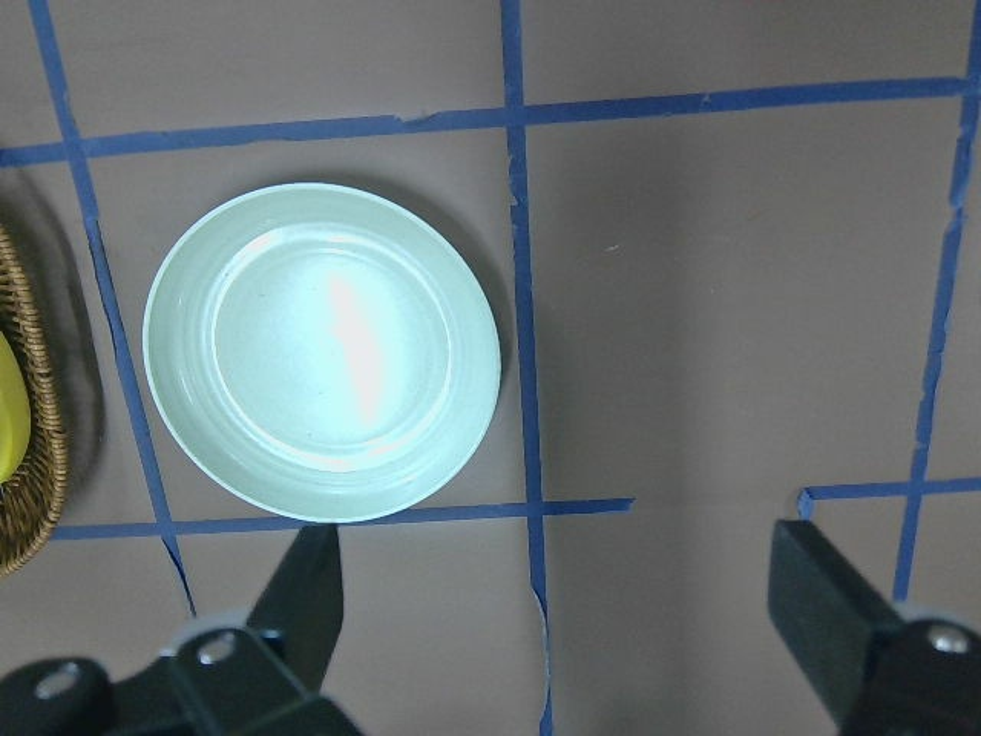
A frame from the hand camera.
How far must I translate sideways so my jaws align with the plate near 322,353 (cm)? No need to be exact. Tell me briefly. -> Looks like 12 centimetres left.
Give the along-axis distance from the fingertip plane to the plate near 322,353. (in cm) No need to be exact. Tell me briefly. -> 26 centimetres ahead.
